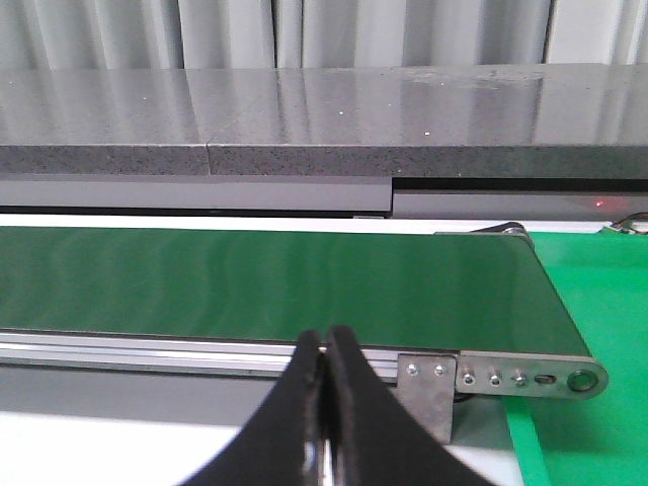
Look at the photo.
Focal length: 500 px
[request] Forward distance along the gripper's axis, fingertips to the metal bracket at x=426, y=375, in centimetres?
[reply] 14.9
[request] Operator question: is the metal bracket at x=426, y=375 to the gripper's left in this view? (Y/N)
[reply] N.
